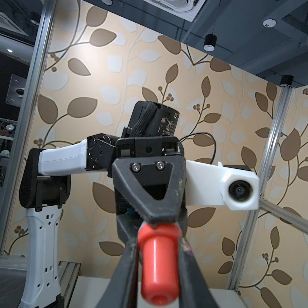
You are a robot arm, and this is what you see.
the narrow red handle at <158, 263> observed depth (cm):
8
